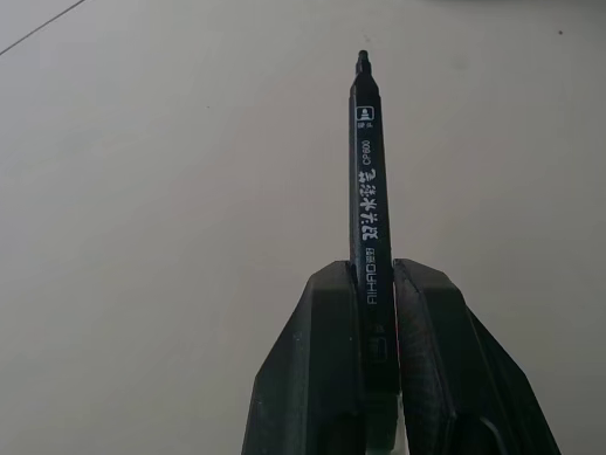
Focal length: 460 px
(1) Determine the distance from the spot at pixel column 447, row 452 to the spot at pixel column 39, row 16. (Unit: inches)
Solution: approx. 10.7 inches
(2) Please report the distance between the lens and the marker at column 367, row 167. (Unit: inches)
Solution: approx. 4.1 inches
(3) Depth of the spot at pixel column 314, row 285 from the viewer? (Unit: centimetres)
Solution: approx. 7.9 centimetres
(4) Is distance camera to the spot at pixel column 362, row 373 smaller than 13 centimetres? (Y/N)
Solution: Y
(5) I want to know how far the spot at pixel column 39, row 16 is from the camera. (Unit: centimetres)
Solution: approx. 23.9 centimetres
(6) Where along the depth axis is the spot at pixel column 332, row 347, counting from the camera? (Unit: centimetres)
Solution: approx. 6.6 centimetres
